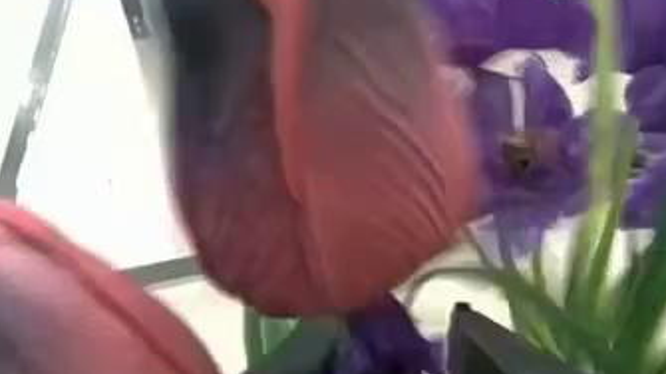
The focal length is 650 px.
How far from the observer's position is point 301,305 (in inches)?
3.61

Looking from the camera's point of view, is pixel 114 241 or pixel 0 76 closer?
pixel 114 241

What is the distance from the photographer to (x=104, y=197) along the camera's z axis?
1.882 m

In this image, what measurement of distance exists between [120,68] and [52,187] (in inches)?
26.96

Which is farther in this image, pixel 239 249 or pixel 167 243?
pixel 167 243

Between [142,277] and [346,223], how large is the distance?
163.3 cm

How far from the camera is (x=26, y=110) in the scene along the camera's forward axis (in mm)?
2286

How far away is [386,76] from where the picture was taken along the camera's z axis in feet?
0.301

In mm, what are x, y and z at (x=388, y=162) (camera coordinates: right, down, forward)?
(8, -3, 93)

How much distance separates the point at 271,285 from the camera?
9.1 centimetres

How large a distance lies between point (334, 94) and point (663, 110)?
8.5cm

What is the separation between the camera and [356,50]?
0.293 feet

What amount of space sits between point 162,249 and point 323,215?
1.681 metres

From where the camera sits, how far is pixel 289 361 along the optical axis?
83 millimetres

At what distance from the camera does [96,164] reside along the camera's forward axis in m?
2.016

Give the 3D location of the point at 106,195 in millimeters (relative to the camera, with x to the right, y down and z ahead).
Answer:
(-663, 28, 1890)

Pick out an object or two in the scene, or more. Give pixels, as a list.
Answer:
- dark red tulip (303, 88)

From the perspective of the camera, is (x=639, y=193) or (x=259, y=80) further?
(x=639, y=193)
